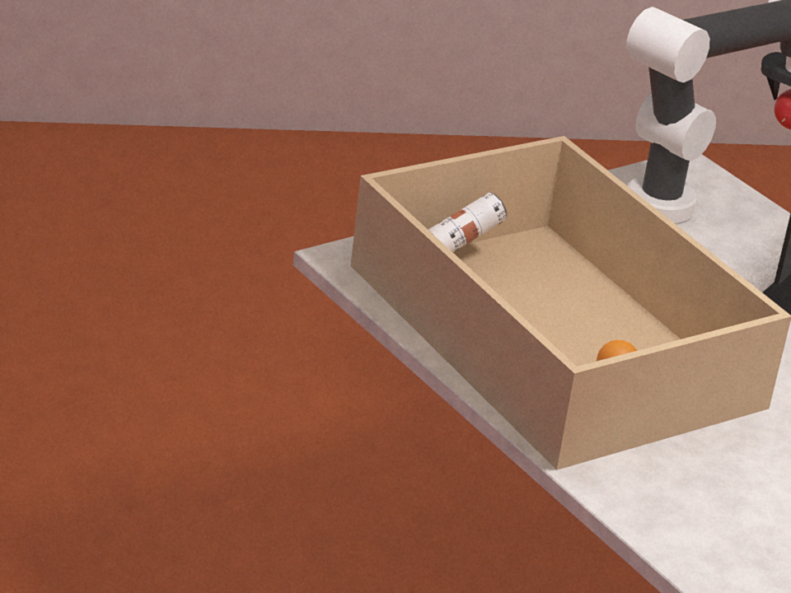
the surface at x=605, y=327 further from lens than the surface at x=418, y=148
(yes/no) no
the surface at x=414, y=31 further from lens than the surface at x=765, y=375
(yes/no) yes
Please tell me the depth of the can at x=470, y=221 as seen from the camera. (Unit: centimetres) Don't use digits. three hundred forty-five centimetres
How distant is the can at x=470, y=221 from the surface at x=418, y=148? (Unit: centimetres) Don't use digits. two hundred forty-one centimetres
How far from the camera would you say the surface at x=528, y=283 is? (Unit: centimetres) Don't use digits. three hundred fifty centimetres
Could you work out the distance between the surface at x=584, y=262 and the surface at x=765, y=375? (Unit: centimetres) Don't use digits. forty-seven centimetres
depth from camera for the surface at x=620, y=290
(Unit: centimetres) Don't use digits. three hundred fifty-one centimetres
